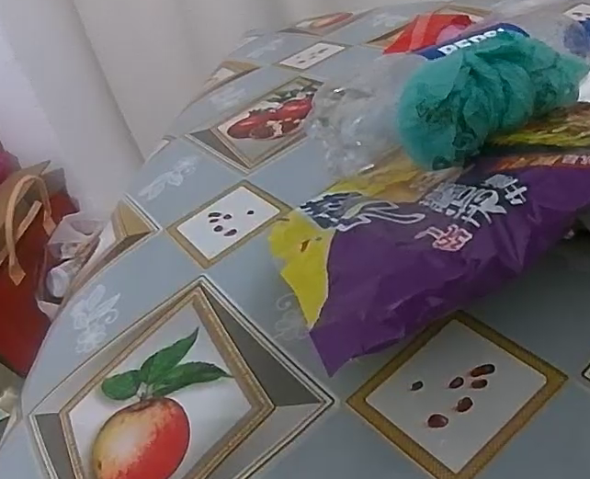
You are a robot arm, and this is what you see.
(1) Distance from camera to the point at (580, 146): does it exceed 20 inches?
Solution: No
(2) i need the depth for the point at (151, 101)
Solution: 59.4 inches
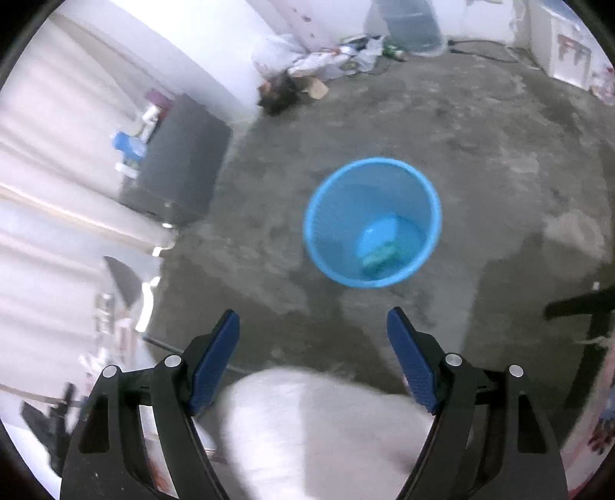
(3) Distance from camera to the blue bin located at (371, 223): does it exceed 13 inches?
Solution: Yes
(4) i need the depth for the point at (303, 318)
Solution: 24.9 inches
